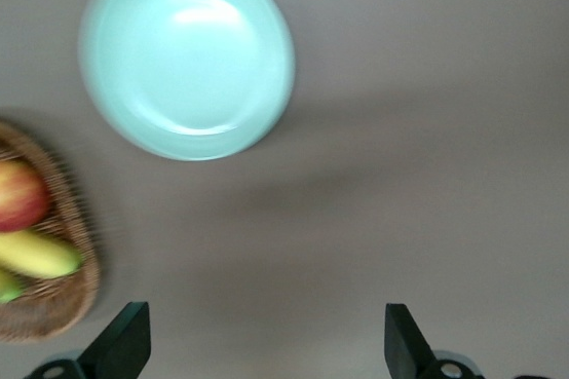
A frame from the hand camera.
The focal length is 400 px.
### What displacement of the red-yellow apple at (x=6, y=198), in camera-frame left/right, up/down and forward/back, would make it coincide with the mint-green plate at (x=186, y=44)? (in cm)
Right 17.4 centimetres; up 15.5 centimetres; forward 1.4 centimetres

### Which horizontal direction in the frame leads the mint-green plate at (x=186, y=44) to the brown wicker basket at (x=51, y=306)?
Left

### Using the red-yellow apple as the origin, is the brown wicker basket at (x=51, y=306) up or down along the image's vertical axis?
Down

